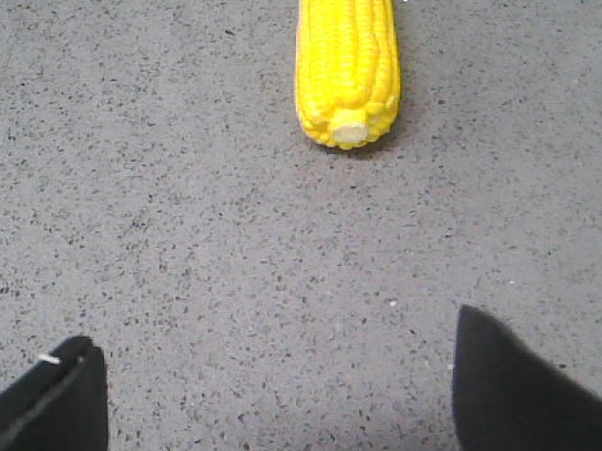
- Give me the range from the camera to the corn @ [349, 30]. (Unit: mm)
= 299
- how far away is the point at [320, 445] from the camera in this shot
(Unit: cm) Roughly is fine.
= 25
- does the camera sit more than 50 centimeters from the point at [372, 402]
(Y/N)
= N
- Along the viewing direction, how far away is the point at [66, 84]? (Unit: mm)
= 339
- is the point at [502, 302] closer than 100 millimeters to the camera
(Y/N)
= N
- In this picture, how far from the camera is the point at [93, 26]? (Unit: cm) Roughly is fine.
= 36
